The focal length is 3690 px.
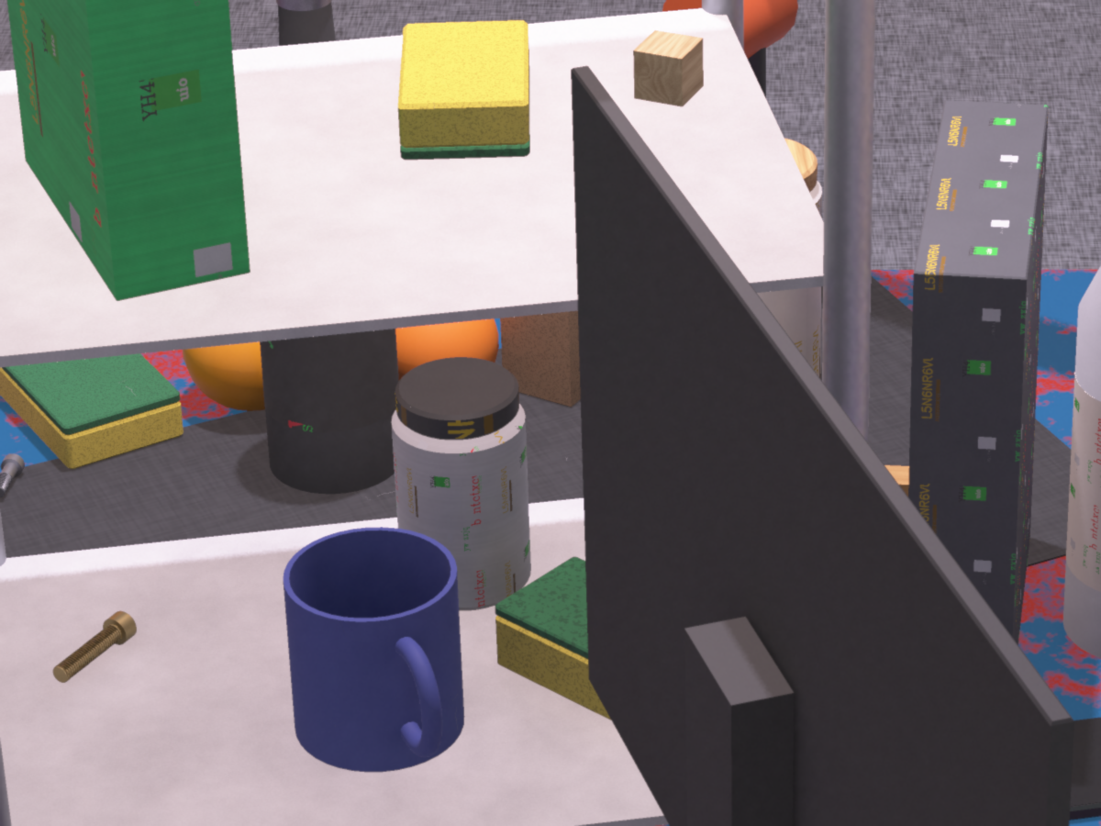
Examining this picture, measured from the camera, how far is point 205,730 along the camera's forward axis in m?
1.857

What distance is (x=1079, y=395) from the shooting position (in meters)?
1.846

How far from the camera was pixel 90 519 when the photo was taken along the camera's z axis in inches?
80.49

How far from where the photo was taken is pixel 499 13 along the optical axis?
14.367 feet

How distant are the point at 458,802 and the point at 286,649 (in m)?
0.165

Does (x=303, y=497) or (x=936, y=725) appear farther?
(x=303, y=497)

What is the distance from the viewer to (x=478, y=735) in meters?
1.846

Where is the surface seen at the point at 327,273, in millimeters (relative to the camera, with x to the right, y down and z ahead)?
(-101, -63, 1662)

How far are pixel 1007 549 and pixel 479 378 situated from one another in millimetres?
300

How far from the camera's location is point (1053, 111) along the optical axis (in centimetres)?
410.5

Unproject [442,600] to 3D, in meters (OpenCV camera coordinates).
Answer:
(-0.052, 0.091, 1.795)

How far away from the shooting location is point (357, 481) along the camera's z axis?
2059 millimetres

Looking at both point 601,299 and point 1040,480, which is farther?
point 1040,480

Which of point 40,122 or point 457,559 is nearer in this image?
point 40,122

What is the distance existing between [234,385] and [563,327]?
0.627ft

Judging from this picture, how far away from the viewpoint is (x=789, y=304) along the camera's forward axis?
6.841ft

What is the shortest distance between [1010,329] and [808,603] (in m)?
0.400
